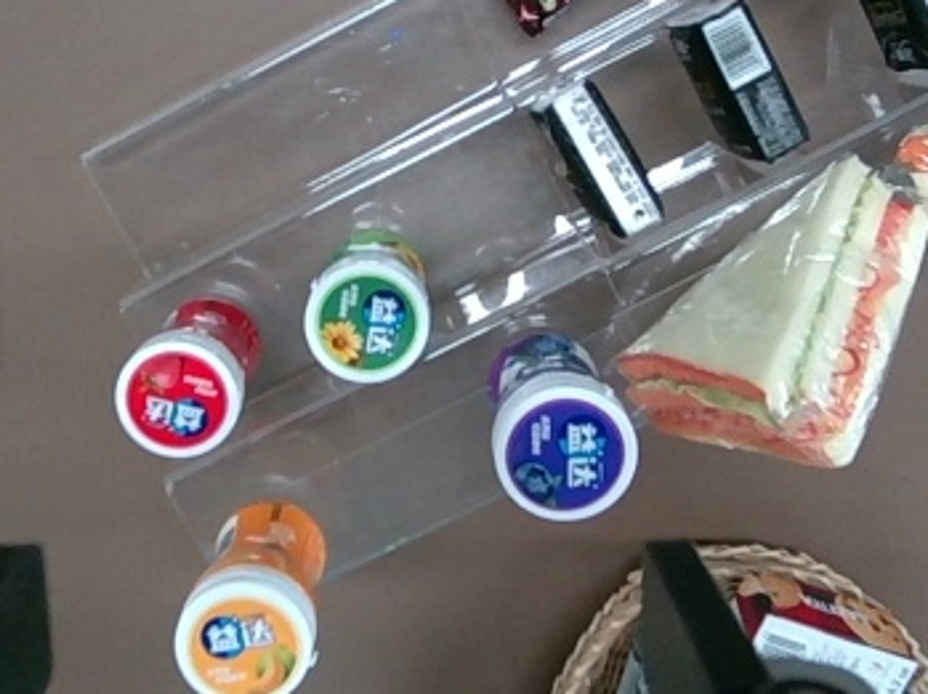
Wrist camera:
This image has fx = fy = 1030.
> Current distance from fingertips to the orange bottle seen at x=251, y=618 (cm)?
27.5
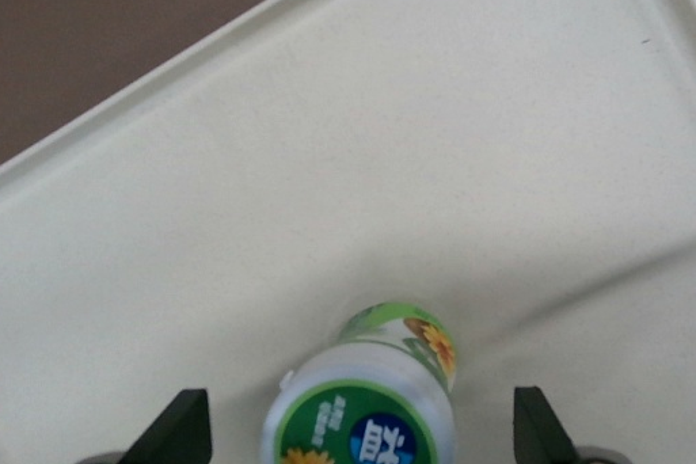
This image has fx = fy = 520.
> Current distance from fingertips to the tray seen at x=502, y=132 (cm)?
11.7
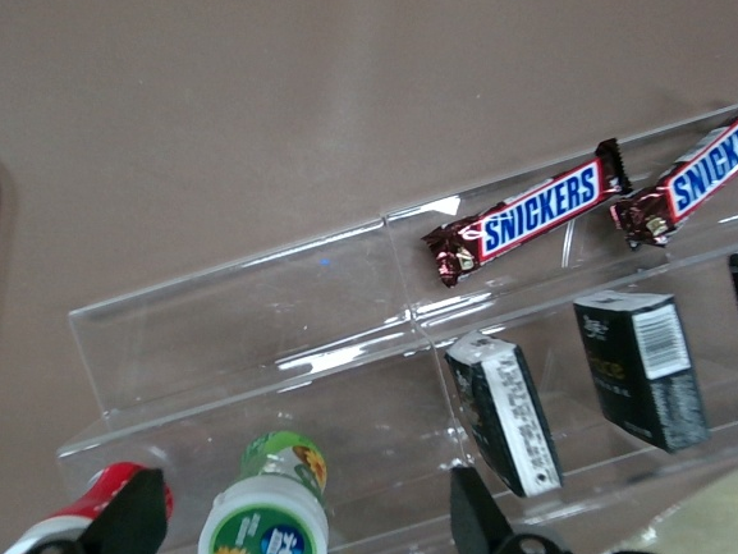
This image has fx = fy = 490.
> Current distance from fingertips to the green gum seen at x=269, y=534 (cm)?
7.0
